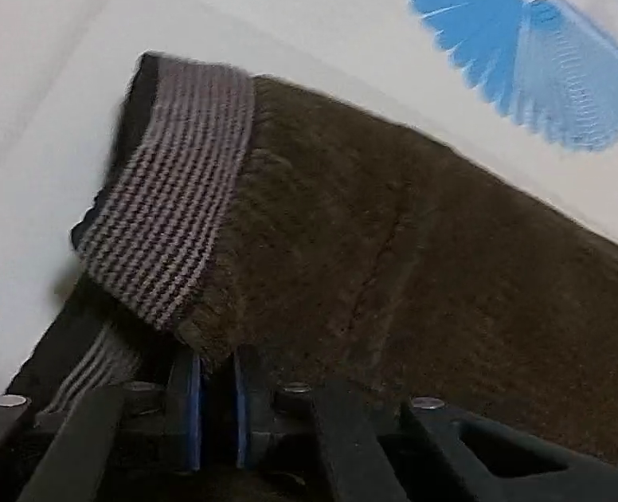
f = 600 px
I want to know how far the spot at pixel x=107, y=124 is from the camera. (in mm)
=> 264 mm.
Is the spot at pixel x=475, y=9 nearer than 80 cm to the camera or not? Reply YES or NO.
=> YES.
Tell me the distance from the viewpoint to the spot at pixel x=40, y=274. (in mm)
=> 233 mm.
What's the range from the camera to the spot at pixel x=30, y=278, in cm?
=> 23.1 cm.
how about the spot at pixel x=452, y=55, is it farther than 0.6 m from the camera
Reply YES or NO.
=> NO.
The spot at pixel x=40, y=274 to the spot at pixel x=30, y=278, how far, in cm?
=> 0.5 cm.
